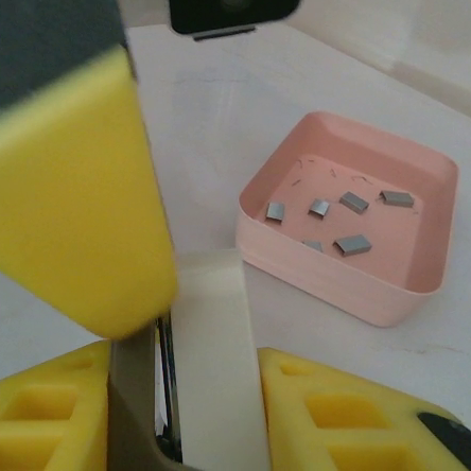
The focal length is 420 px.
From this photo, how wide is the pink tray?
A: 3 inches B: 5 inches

B

